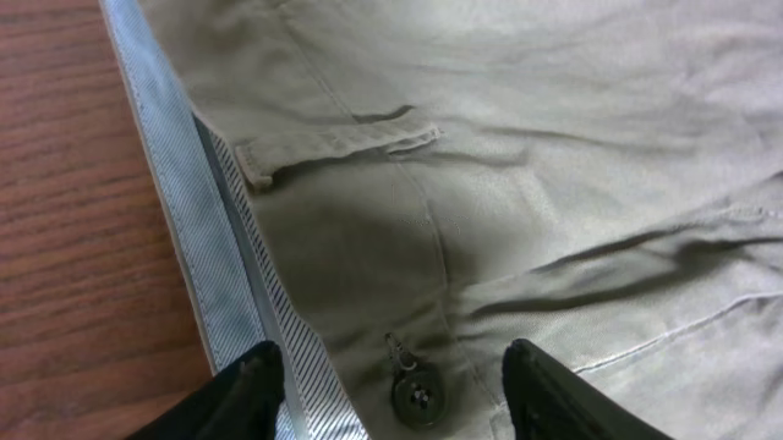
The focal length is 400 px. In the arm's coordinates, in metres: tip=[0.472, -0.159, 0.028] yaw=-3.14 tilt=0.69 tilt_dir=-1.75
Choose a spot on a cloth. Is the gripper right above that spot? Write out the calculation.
Cloth: pixel (569, 227)
Where the gripper would land: (374, 346)
Error right in the picture ≈ 0.073 m
Error up in the picture ≈ 0.043 m
Picture right, in the arm's axes = (cos(yaw), sin(yaw)) = (cos(-3.14), sin(-3.14)) = (-1.000, -0.002)
Picture up, in the arm's axes = (-sin(yaw), cos(yaw)) = (0.002, -1.000)
Move = error right × picture right + error up × picture up = 0.073 × (-1.000, -0.002) + 0.043 × (0.002, -1.000) = (-0.073, -0.043) m
New position = tip + move = (0.472, -0.159) + (-0.073, -0.043) = (0.399, -0.202) m
Distance to move = √((-0.073)² + (-0.043)²) = 0.085 m
Lined up (within 0.02 m)? 0.085 ≥ 0.02, so no
